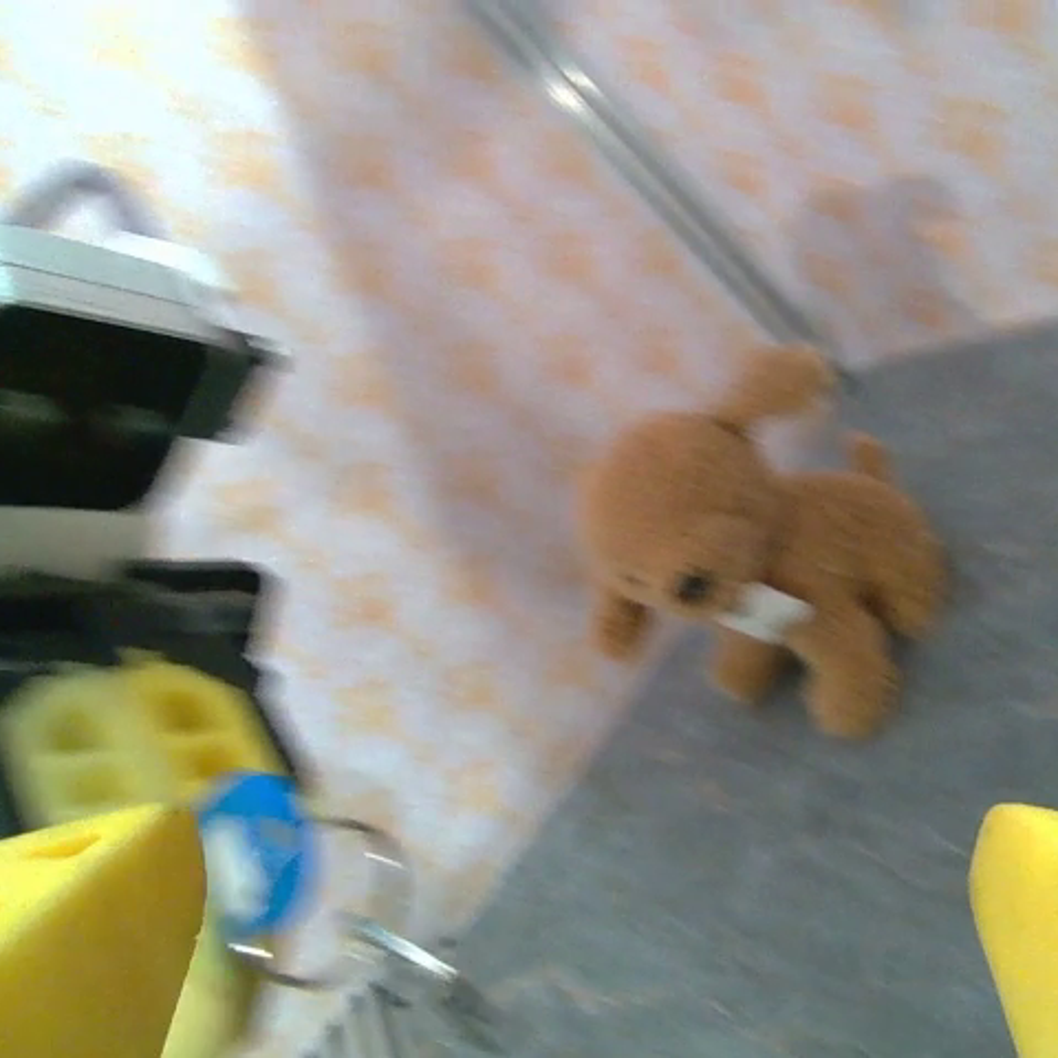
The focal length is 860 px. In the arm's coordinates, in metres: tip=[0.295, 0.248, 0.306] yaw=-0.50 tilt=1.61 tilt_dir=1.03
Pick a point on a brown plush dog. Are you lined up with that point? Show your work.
Brown plush dog: at (765, 563)
Spot straight below the gripper: below the image
Error right in the image ≈ -0.025 m
Error up in the image ≈ 0.366 m
Image right, in the arm's axes = (cos(yaw), sin(yaw)) = (cos(-0.50), sin(-0.50)) = (0.878, -0.479)
Image up, in the arm's axes = (-sin(yaw), cos(yaw)) = (0.479, 0.878)
Move = error right * image right + error up * image up = -0.025 * (0.878, -0.479) + 0.366 * (0.479, 0.878) = (0.153, 0.333) m
Goal = tip + move = (0.295, 0.248) + (0.153, 0.333) = (0.448, 0.581) m
Distance to move = sqrt(0.153^2 + 0.333^2) = 0.366 m
Lined up (within 0.02 m)? 0.366 >= 0.02, so no
